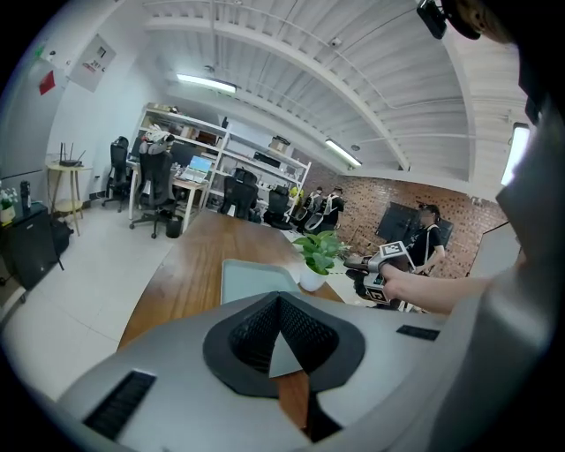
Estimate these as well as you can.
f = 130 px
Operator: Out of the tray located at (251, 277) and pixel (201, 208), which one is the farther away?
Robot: pixel (201, 208)
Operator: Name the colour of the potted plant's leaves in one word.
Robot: Green
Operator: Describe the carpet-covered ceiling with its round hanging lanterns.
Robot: The ceiling is white, with long strip lights.
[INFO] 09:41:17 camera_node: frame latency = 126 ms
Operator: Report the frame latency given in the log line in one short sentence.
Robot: The frame latency is 126 ms.
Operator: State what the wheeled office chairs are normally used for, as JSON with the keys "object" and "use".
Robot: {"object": "office chair", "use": "sitting at a desk"}
